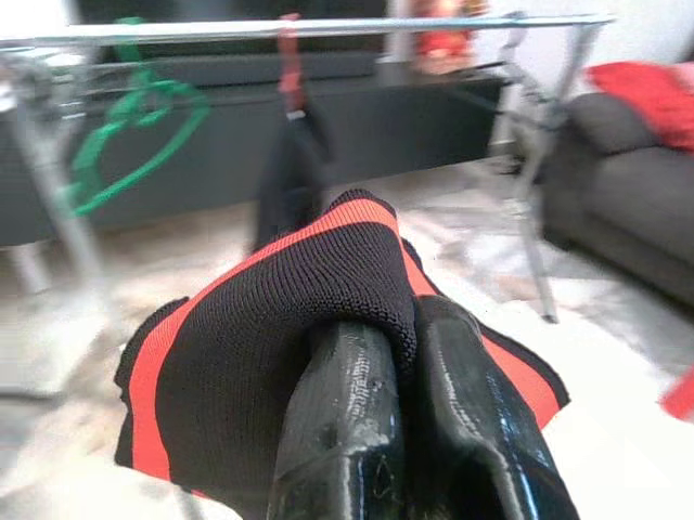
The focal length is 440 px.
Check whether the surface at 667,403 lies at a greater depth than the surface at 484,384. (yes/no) yes
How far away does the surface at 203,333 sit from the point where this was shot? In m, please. 0.089 meters
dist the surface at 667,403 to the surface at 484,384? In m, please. 1.266 meters
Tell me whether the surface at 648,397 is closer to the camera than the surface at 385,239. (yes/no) no
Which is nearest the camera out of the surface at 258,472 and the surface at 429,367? the surface at 429,367
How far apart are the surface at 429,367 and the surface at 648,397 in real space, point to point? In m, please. 1.289 meters
